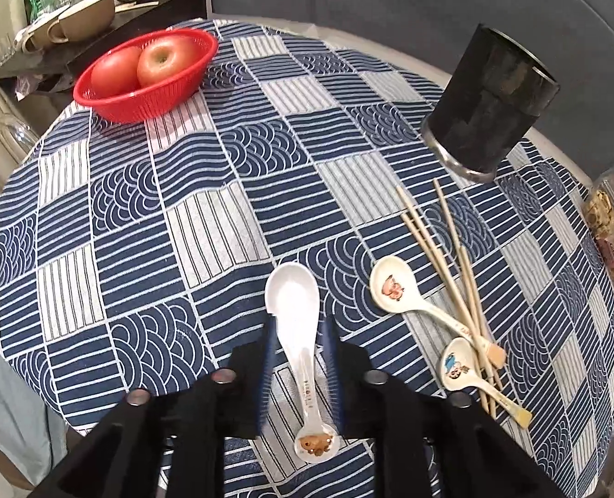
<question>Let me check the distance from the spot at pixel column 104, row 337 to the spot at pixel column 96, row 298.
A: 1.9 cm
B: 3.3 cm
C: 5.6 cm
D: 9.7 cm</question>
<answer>B</answer>
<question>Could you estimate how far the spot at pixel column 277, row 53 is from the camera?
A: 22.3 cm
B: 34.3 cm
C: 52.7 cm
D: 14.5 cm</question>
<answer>B</answer>
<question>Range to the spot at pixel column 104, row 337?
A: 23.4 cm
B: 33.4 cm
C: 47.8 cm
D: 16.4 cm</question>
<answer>D</answer>
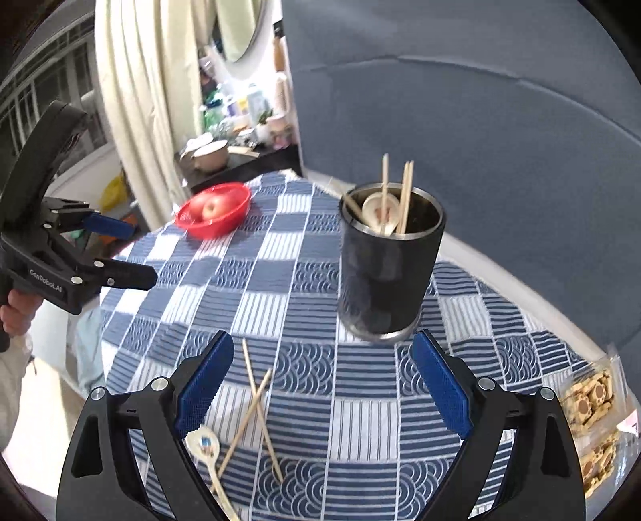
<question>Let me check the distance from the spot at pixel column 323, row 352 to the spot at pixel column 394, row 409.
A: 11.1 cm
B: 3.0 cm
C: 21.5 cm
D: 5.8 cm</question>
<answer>A</answer>
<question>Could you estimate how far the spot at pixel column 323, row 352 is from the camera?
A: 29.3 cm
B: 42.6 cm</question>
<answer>A</answer>
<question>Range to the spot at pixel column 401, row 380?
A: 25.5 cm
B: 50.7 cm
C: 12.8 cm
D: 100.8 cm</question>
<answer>A</answer>
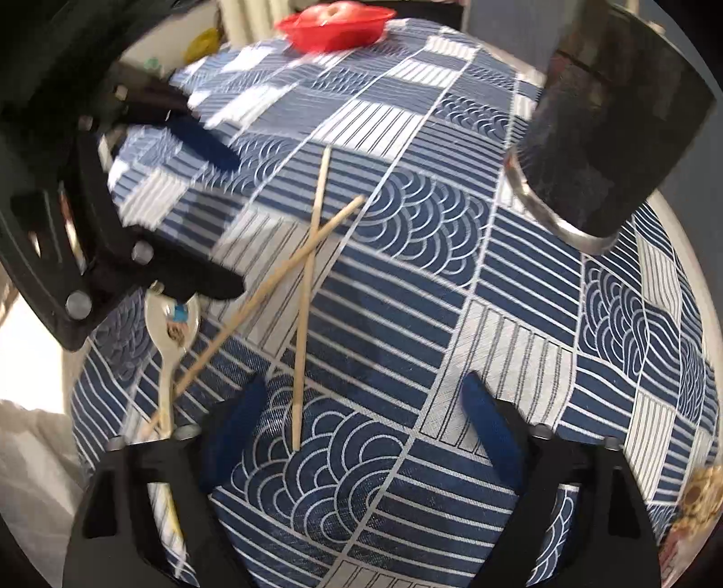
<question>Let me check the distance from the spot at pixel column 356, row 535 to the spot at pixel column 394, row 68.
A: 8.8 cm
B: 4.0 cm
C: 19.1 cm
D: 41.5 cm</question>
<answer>D</answer>
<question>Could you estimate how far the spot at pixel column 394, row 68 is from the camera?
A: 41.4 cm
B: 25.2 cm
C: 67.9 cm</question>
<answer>B</answer>
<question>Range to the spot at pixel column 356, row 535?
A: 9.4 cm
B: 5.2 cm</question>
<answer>A</answer>
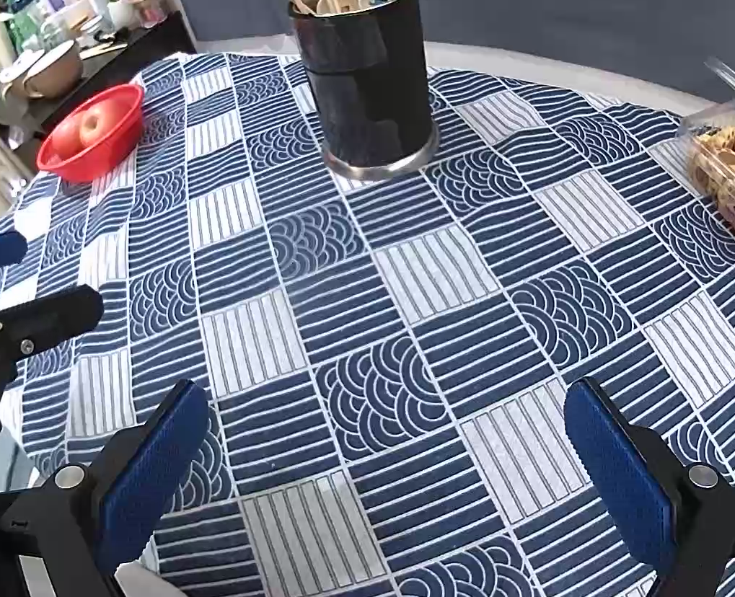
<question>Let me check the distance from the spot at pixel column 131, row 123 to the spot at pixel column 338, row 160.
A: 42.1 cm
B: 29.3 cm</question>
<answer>B</answer>
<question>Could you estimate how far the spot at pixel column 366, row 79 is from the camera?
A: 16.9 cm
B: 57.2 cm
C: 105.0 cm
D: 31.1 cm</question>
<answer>D</answer>
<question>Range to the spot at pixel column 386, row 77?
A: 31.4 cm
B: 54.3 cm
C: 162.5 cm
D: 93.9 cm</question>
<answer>A</answer>
